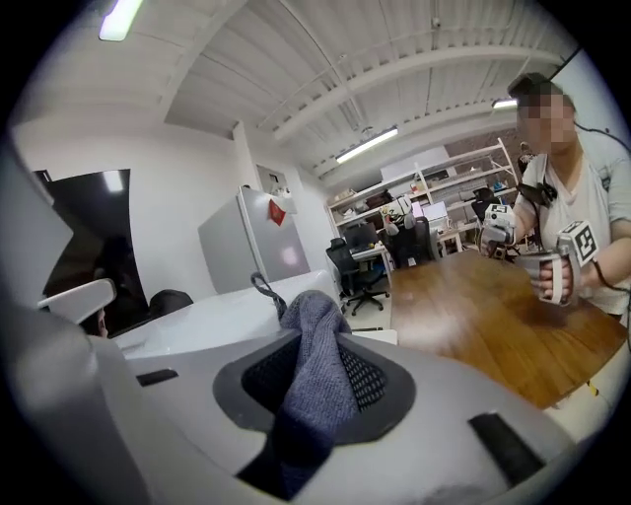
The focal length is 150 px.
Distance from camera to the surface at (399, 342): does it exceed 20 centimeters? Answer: Yes
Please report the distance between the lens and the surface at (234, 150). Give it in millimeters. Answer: 1443 millimeters
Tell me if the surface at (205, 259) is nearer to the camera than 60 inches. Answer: Yes
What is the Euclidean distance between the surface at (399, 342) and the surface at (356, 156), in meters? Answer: 3.756 meters
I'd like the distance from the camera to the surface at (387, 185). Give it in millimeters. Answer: 2685 millimeters
